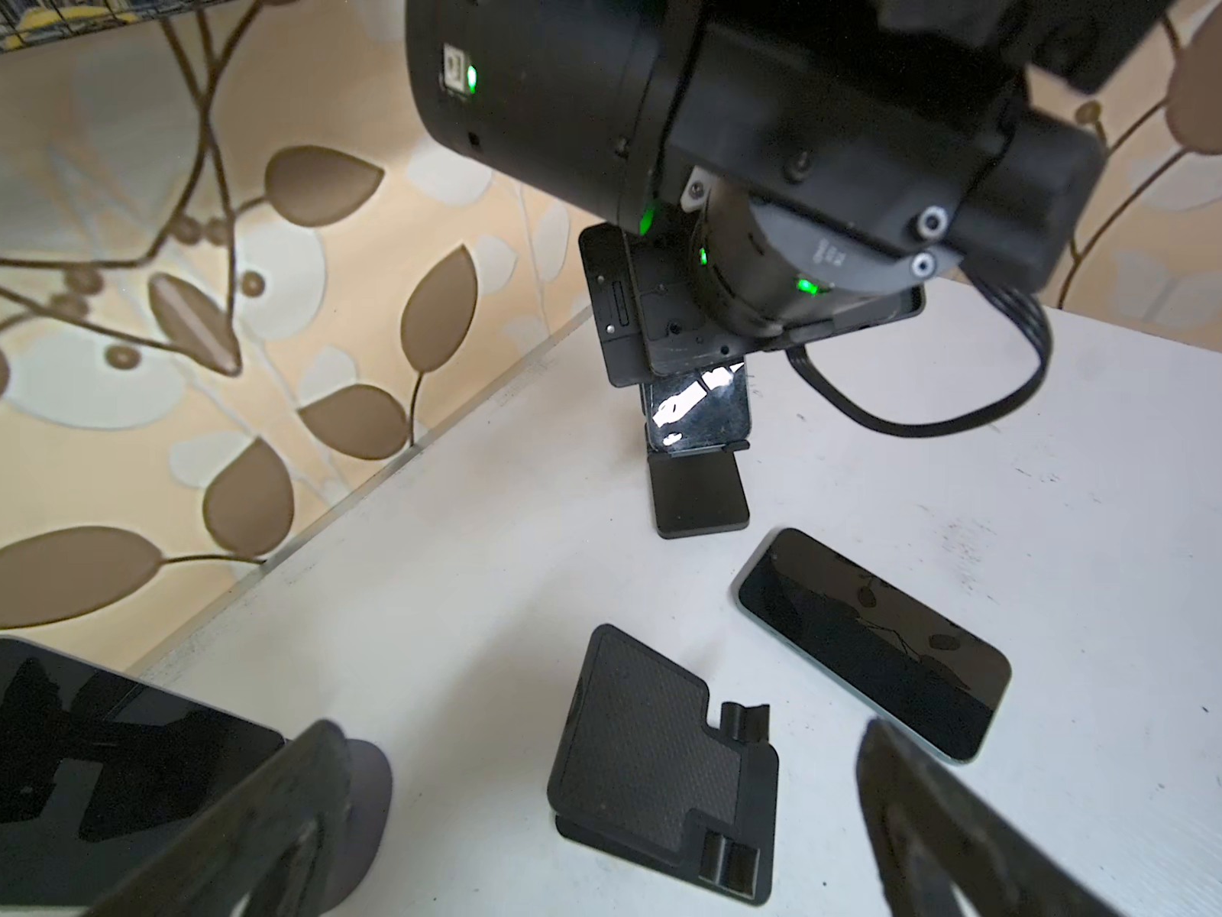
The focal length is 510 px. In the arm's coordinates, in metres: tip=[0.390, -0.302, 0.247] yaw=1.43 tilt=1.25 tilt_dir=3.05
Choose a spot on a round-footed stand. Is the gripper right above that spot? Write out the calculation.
Round-footed stand: at (370, 797)
Spot straight below the gripper: (672, 908)
Error right in the image ≈ -0.176 m
Error up in the image ≈ 0.054 m
Image right, in the arm's axes = (cos(yaw), sin(yaw)) = (cos(1.43), sin(1.43)) = (0.140, 0.990)
Image up, in the arm's axes = (-sin(yaw), cos(yaw)) = (-0.990, 0.140)
Move = error right · image right + error up · image up = -0.176 · (0.140, 0.990) + 0.054 · (-0.990, 0.140) = (-0.078, -0.167) m
Goal = tip + move = (0.390, -0.302) + (-0.078, -0.167) = (0.312, -0.469) m
Distance to move = √((-0.078)² + (-0.167)²) = 0.184 m
Lined up (within 0.02 m)? 0.184 ≥ 0.02, so no
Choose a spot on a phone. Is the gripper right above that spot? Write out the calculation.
Phone: at (914, 663)
Spot straight below the gripper: (672, 908)
Error right in the image ≈ 0.155 m
Error up in the image ≈ 0.100 m
Image right, in the arm's axes = (cos(yaw), sin(yaw)) = (cos(1.43), sin(1.43)) = (0.140, 0.990)
Image up, in the arm's axes = (-sin(yaw), cos(yaw)) = (-0.990, 0.140)
Move = error right · image right + error up · image up = 0.155 · (0.140, 0.990) + 0.100 · (-0.990, 0.140) = (-0.077, 0.167) m
Goal = tip + move = (0.390, -0.302) + (-0.077, 0.167) = (0.313, -0.135) m
Distance to move = √((-0.077)² + 0.167²) = 0.184 m
Lined up (within 0.02 m)? 0.184 ≥ 0.02, so no
